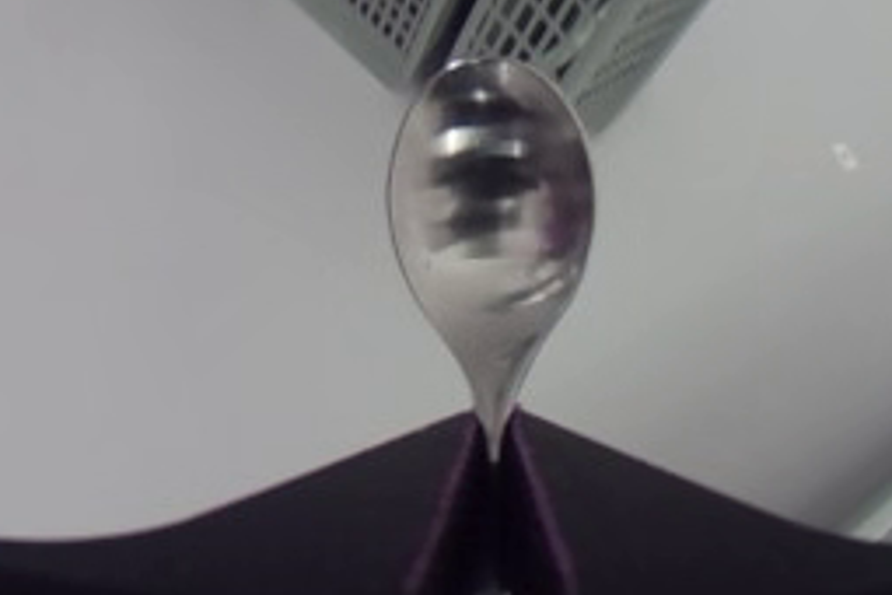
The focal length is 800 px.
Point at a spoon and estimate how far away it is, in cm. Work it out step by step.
Location: (491, 194)
Edge pixels: (400, 260), (585, 260)
Span in the image = 585 − 400 = 185 px
Physical span ≈ 2.3 cm
Distance = focal length × physical span ÷ span in the image = 800 × 2.3 ÷ 185 = 9.9 cm
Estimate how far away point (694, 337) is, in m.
0.326
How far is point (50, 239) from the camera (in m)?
0.238
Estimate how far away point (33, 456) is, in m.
0.199
